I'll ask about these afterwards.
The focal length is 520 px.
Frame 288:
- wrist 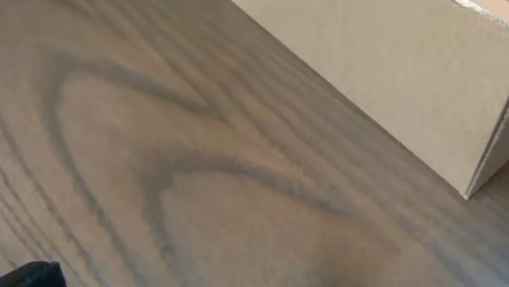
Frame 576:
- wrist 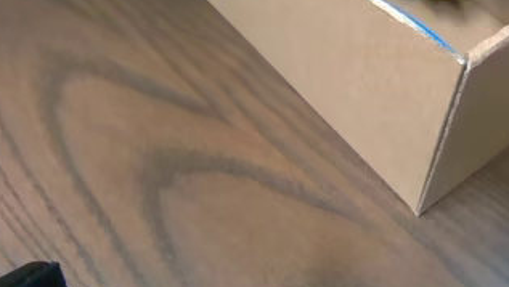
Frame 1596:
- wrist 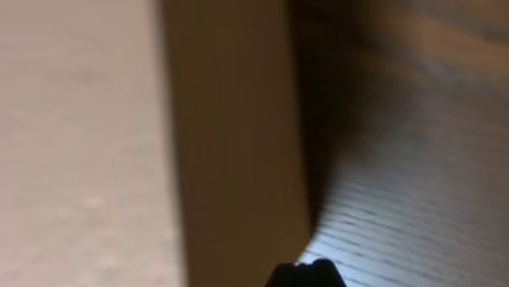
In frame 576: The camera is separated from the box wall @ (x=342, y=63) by 21.4cm.
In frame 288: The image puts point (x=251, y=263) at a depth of 22.4cm.
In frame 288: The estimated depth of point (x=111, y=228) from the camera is 24.0cm.
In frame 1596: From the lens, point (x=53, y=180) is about 13.1cm away.
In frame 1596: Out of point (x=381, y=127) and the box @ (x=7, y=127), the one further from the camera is point (x=381, y=127).
